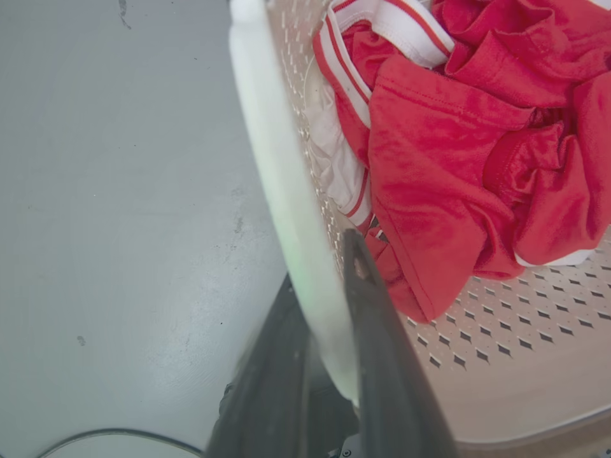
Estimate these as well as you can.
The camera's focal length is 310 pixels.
(1) What distance separates pixel (x=51, y=159) from the camera, in millimeters? No need to be exact.
Solution: 398 mm.
(2) Does pixel (x=53, y=361) lie farther from the camera than pixel (x=149, y=21)?
Solution: Yes.
(3) From the camera, how far is pixel (x=209, y=382), in millimeters? No need to be exact.
Solution: 437 mm.
(4) Looking at this photo, what's the depth of pixel (x=133, y=202), in millimeters? No need to be exact.
Solution: 403 mm.
(5) So how far away from us is pixel (x=192, y=251) in this picture, in millimeters? No need to be exact.
Solution: 410 mm.
(6) What distance separates pixel (x=147, y=145) from the camera, in millimeters? No need to be exact.
Solution: 394 mm.
(7) Please give distance of pixel (x=51, y=159) from pixel (x=149, y=21). (Unit: millimeters) No need to be exact.
Solution: 203 mm.
(8) Based on this photo, what's the distance between pixel (x=53, y=361) and pixel (x=147, y=145), in millimeters? No need to be exact.
Solution: 311 mm.
